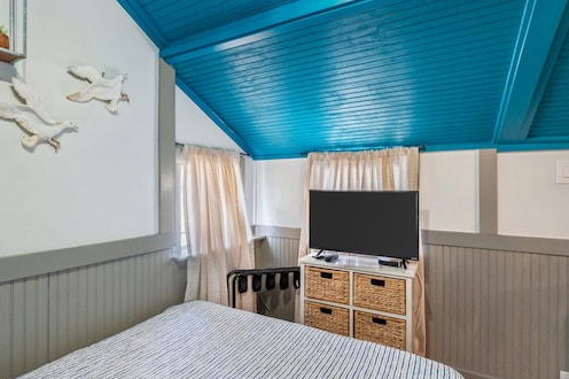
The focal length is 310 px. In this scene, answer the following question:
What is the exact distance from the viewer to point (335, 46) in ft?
5.81

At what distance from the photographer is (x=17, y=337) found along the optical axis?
4.39 feet

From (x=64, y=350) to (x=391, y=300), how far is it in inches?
73.9

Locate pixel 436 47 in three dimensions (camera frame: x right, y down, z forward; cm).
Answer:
(78, -73, 167)

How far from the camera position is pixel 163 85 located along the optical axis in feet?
6.85

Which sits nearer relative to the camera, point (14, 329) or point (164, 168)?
point (14, 329)

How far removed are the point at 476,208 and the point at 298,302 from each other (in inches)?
60.3

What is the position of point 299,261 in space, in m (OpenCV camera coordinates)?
(0.11, 0.55, 2.39)

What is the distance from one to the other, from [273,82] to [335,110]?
49cm

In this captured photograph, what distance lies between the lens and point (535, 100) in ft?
5.94

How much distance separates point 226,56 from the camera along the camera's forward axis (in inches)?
78.5

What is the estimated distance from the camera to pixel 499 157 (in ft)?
7.15

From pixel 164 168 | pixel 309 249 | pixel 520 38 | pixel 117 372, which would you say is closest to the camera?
pixel 117 372

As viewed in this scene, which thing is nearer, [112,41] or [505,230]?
[112,41]

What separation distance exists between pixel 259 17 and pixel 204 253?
1567 mm

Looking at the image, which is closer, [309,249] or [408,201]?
[408,201]

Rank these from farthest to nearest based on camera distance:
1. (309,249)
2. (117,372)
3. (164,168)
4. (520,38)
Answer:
(309,249) > (164,168) > (520,38) > (117,372)

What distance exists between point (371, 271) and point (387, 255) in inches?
7.1

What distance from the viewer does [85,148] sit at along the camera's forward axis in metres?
1.63

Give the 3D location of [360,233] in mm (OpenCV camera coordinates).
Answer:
(549, 324, 2288)

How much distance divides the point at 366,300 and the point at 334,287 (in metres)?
0.23

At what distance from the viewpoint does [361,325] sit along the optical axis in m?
2.12

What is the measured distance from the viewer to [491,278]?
2.17 metres
